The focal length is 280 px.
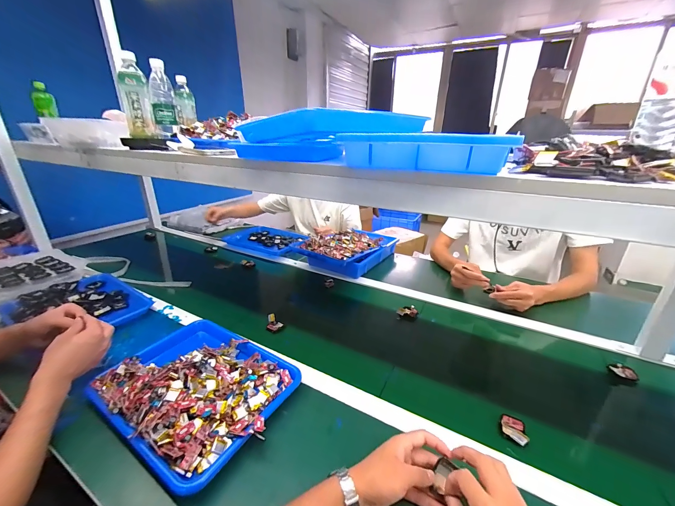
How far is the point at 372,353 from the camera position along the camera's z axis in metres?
1.255

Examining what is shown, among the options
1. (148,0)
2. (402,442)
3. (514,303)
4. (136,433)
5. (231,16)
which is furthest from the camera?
(231,16)

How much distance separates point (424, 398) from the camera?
54.5cm

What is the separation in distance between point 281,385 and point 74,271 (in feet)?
2.659

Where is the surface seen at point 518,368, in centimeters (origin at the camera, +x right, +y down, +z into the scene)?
(68.3, 43.7, 106.9)

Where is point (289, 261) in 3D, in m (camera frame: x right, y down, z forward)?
(-0.181, 0.032, 1.070)

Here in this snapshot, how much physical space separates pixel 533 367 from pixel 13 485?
133.7 centimetres

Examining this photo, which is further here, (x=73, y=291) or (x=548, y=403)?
(x=548, y=403)

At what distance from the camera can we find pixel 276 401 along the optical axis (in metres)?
0.485

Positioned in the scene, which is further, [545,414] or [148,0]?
[148,0]

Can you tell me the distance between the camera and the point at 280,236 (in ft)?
4.060

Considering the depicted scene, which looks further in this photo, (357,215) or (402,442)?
(357,215)

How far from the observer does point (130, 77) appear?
65.6cm

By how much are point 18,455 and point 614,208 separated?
0.799 meters

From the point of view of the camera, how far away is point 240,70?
2112 mm

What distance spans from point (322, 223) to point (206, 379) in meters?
0.943

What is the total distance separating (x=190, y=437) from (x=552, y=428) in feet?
3.760

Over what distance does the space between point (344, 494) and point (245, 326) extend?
672mm

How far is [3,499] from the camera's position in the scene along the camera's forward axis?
0.363 metres

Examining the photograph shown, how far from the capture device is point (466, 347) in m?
1.172

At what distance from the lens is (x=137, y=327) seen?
69.8 centimetres

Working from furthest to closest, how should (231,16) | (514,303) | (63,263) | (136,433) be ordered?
(231,16), (63,263), (514,303), (136,433)

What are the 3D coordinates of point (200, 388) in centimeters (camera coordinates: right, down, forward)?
(-24.6, 24.4, 51.1)
